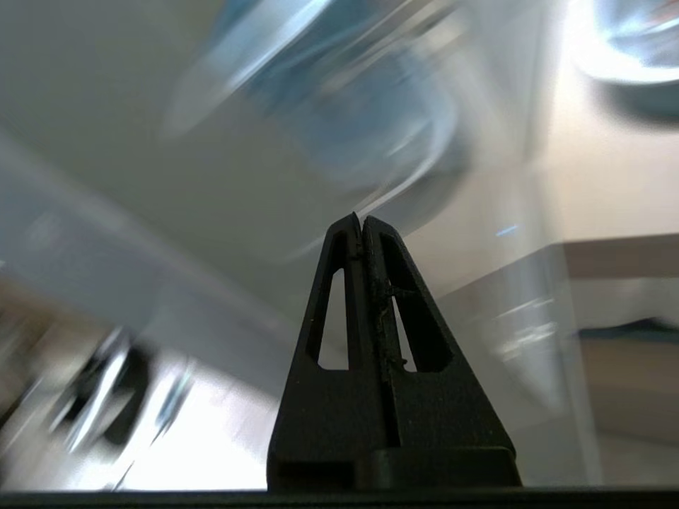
**Question:** Work out how far the surface at 544,132 is from the surface at 651,326.
**Answer:** 416 mm.

**Question:** Give me the depth of the surface at 544,132.
**Answer:** 572 mm.

**Question:** Depth to the surface at 617,44, please.
**Answer:** 504 mm.

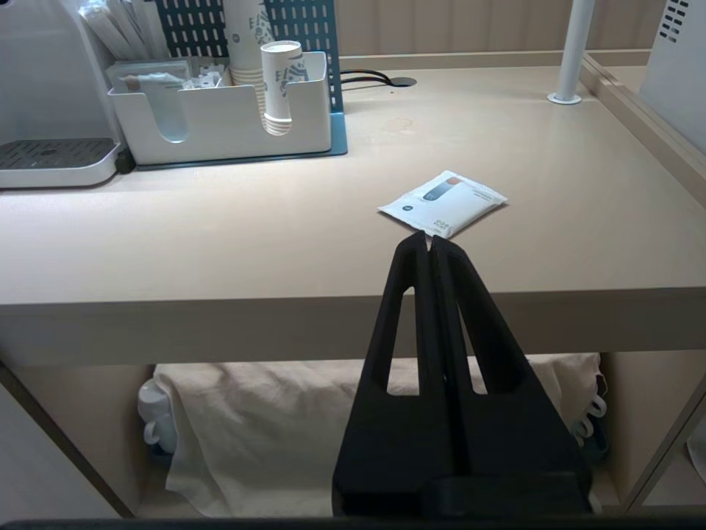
**Question:** Work out how far the surface at 243,347 is from the surface at 569,285.
**Answer:** 334 mm.

**Question:** Give me the depth of the surface at 243,347.
**Answer:** 510 mm.

**Question:** Depth to the surface at 511,111, please.
**Answer:** 785 mm.

